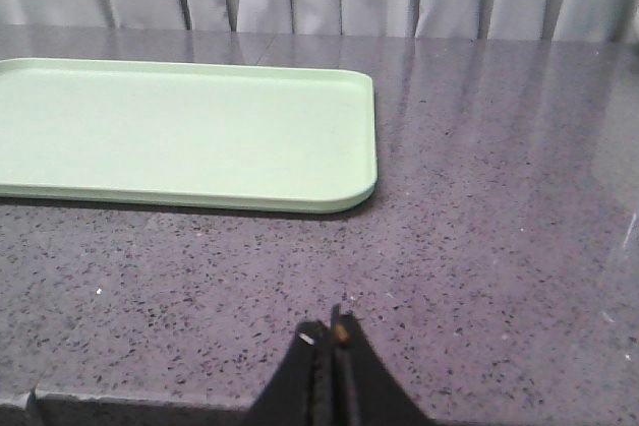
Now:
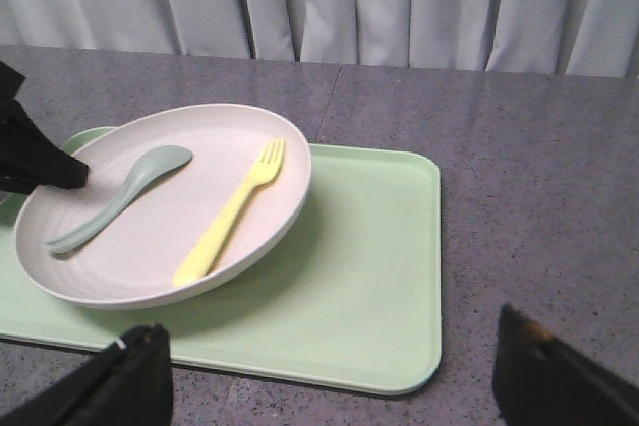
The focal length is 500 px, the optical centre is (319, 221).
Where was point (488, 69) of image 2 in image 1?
[417, 35]
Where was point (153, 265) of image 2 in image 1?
[68, 141]
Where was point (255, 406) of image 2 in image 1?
[178, 230]
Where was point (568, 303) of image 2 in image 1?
[501, 158]
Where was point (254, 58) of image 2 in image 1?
[190, 29]
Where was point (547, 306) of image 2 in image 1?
[482, 160]
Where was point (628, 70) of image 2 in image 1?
[542, 35]
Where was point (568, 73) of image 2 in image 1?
[490, 38]
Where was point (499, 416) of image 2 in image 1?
[438, 226]
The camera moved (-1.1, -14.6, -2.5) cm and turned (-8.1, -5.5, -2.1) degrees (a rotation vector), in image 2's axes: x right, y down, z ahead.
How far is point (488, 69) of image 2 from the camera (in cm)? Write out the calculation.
In image 1: (417, 35)
Lens distortion: small
Without the rotation = (417, 35) rotated by (8.1, 5.5, 2.1) degrees = (485, -52)
Shift in y = -52 − 69 = -121 px
Pixels from centre = -52 − 221 = -273 px
Depth = (focal length × move down − pixels from centre × move ahead) / shift = (500 × (-14.6) − (-273) × (-2.5)) / (-121) = (-7300 − 682.5) / (-121) = -7982.5 / (-121) = 66.0 cm
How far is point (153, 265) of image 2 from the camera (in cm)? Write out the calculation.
In image 1: (68, 141)
Lens distortion: small
Without the rotation = (68, 141) rotated by (8.1, 5.5, 2.1) degrees = (123, 63)
Shift in y = 63 − 265 = -202 px
Pixels from centre = 63 − 221 = -158 px
Depth = (focal length × move down − pixels from centre × move ahead) / shift = (500 × (-14.6) − (-158) × (-2.5)) / (-202) = (-7300 − 395) / (-202) = -7695 / (-202) = 38.1 cm
